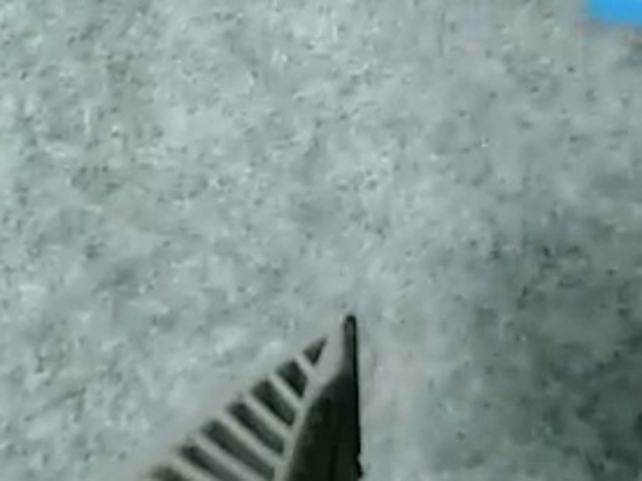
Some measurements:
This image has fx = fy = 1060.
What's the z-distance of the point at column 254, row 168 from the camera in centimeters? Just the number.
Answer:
16.8
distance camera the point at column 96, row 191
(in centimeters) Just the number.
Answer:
17.9
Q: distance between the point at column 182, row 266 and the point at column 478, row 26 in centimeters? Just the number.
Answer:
5.9
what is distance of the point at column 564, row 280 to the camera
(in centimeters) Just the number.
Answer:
14.5
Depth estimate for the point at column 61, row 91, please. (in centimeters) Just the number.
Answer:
18.6
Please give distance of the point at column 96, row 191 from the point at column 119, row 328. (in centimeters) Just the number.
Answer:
2.4
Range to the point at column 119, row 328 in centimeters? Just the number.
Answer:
17.2
